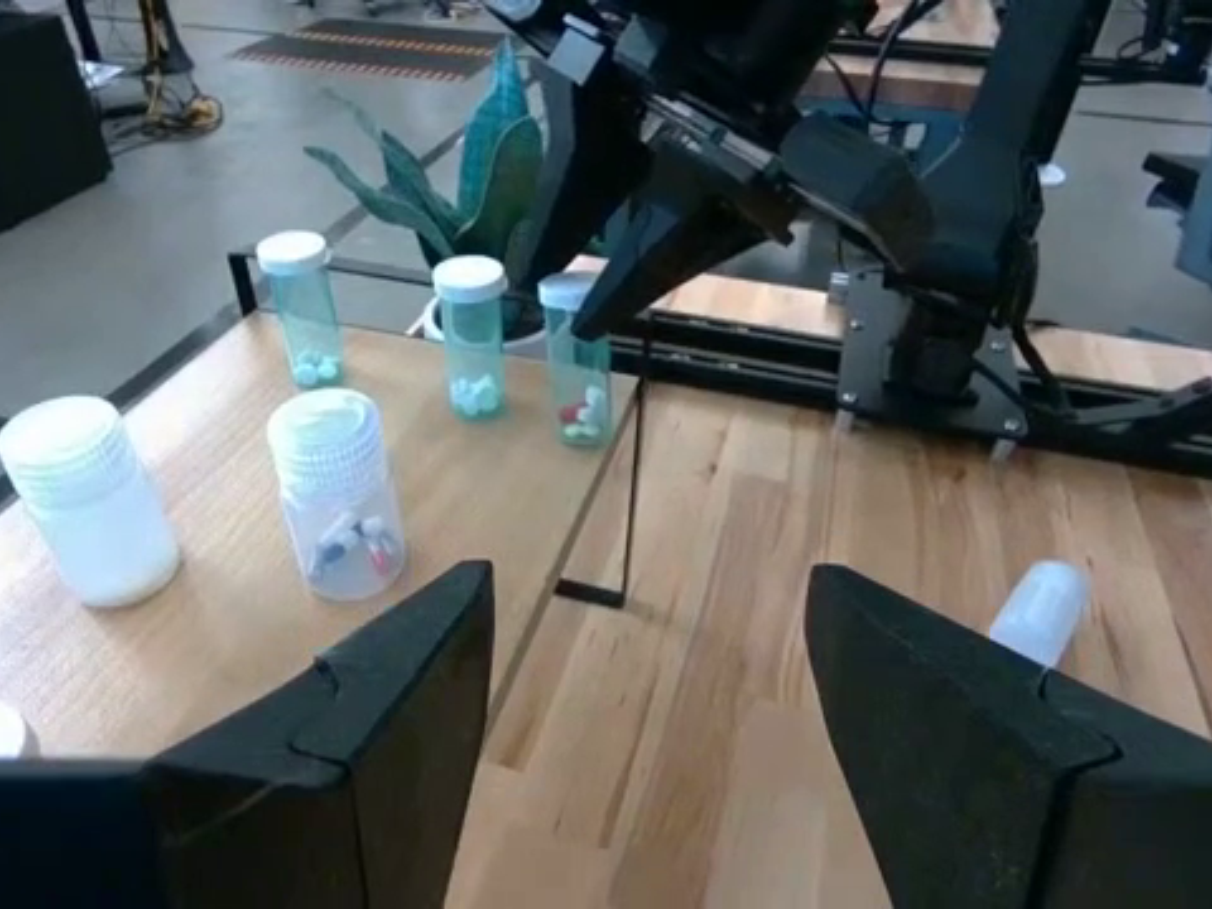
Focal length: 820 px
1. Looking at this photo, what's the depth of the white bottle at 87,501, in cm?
Approximately 23.5 centimeters.
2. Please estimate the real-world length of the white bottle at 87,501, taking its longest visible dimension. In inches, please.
Probably 2.6 inches.
